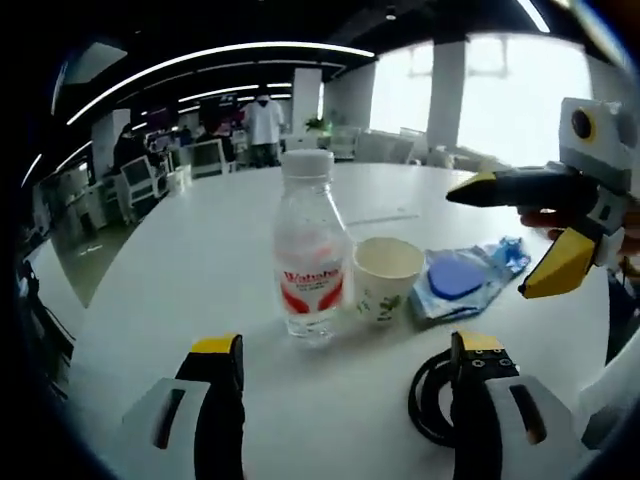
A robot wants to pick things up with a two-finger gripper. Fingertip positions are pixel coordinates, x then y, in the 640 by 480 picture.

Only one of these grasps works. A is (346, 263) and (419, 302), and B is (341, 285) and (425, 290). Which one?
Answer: A

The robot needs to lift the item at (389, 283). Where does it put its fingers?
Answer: [[342, 268], [425, 288]]

